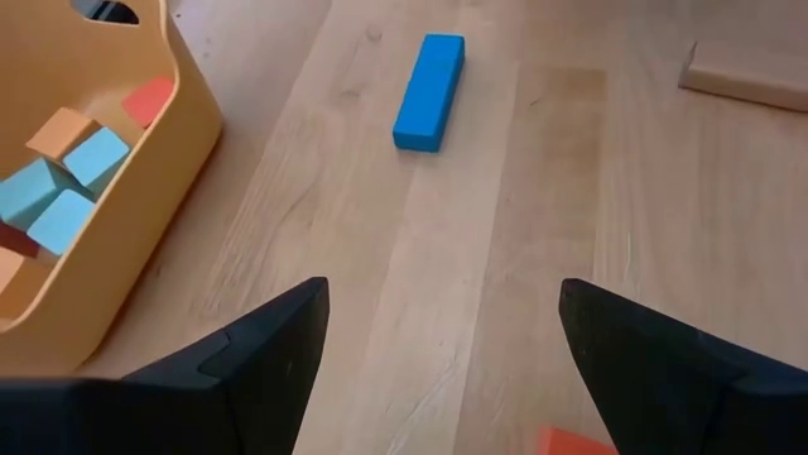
Operator: Aligning with the yellow tray at [80, 61]. Lateral correction? Vertical correction (mm)?
Robot: left: 220 mm, up: 69 mm
Operator: Estimate how far the orange brick at [68, 127] sits to the left or right of the gripper tips. Give it in mm.
Robot: left: 206 mm
Operator: What lateral and vertical jog brings the TCP onto the line toward the blue brick at [422, 119] (mm)?
Robot: left: 3 mm, up: 37 mm
Operator: How far in the gripper's pointing direction does the blue brick at [422, 119] lie beyond the fingertips (mm)?
Robot: 131 mm
Operator: Find the depth of the yellow tray at [80, 61]. Give it in mm.
Robot: 258 mm
Operator: Estimate how much forward motion is left before the fingertips come level with the orange brick at [68, 127]. Give it in mm.
Robot: 142 mm
